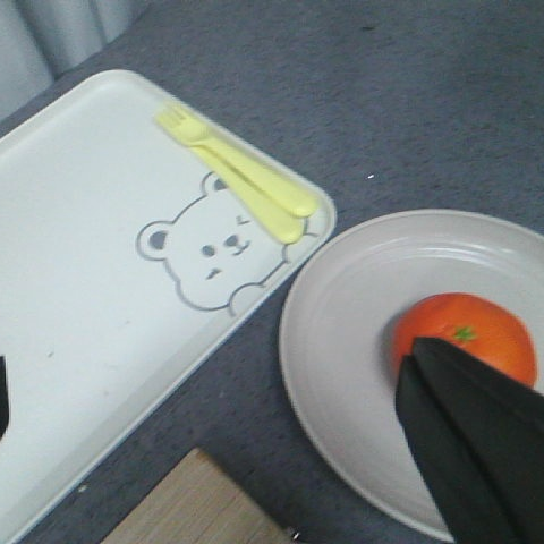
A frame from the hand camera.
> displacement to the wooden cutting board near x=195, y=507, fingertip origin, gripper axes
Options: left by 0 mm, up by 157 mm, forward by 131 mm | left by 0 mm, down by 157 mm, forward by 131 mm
left by 0 mm, down by 157 mm, forward by 131 mm
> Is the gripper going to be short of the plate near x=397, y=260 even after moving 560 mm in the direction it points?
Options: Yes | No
No
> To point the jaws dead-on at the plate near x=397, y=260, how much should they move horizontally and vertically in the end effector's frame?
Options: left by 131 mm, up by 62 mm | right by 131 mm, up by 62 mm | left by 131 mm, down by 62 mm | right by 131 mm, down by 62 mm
right by 131 mm, down by 62 mm
